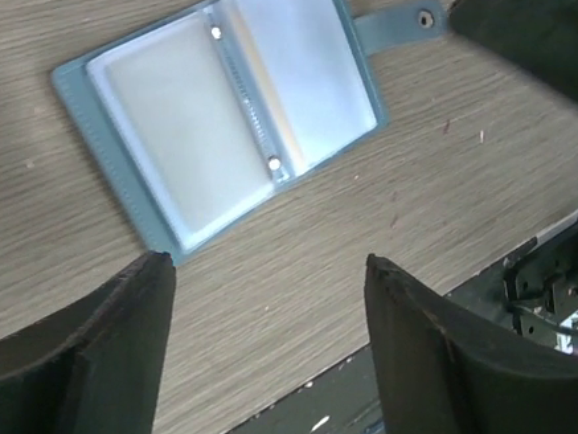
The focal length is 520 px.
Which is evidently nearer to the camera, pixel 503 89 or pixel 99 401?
pixel 99 401

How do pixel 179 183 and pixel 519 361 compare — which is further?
pixel 179 183

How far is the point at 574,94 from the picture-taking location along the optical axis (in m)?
0.17

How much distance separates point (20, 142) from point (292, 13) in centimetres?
14.3

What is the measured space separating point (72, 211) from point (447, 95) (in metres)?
0.24

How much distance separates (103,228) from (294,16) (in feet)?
0.46

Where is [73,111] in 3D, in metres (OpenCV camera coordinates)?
(-0.091, -0.045, 0.216)

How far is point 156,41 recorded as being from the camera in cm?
22.3

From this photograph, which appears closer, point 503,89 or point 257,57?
point 257,57

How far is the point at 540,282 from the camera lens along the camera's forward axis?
411 millimetres

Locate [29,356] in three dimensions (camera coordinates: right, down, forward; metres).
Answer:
(-0.039, 0.021, 0.076)

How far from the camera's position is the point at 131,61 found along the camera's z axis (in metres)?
0.22

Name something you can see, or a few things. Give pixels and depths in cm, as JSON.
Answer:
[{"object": "thin tan strip", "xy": [263, 81], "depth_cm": 25.8}]

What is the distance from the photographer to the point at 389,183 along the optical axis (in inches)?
12.78

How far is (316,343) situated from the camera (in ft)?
1.04

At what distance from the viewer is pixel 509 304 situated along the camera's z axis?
405 mm

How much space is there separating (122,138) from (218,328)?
11.5 cm

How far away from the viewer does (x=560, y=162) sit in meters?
0.41
